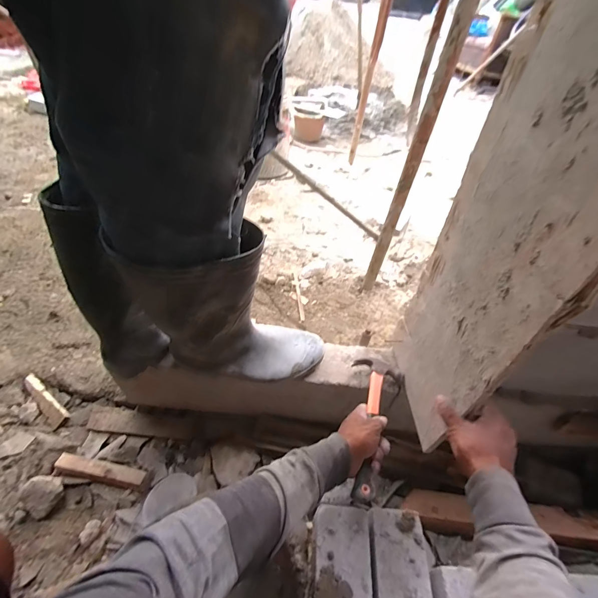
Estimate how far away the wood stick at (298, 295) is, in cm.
116.4
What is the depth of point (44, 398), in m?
0.789
